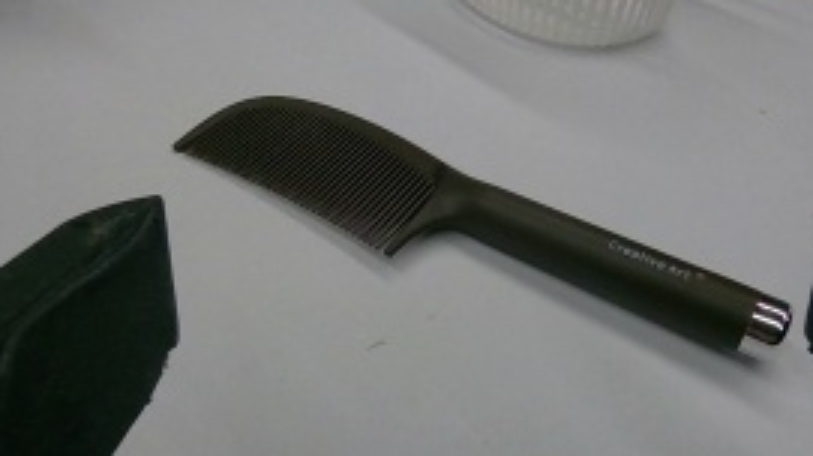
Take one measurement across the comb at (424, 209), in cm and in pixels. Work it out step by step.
True size ~ 20.5 cm
Endpoints: (213, 117), (739, 346)
Size in the image = sqrt((739 - 213)**2 + (346 - 117)**2) = 574 px
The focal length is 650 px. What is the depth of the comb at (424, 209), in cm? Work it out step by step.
Distance from the camera = focal length * true size / size in the image = 650 * 20.5 / 574 = 23.2 cm
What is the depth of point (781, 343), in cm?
19.9
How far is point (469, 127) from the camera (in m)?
0.276
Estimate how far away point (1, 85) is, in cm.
28.0
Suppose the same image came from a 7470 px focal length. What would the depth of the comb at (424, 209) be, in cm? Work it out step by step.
Distance from the camera = focal length * true size / size in the image = 7470 * 20.5 / 574 = 266.8 cm
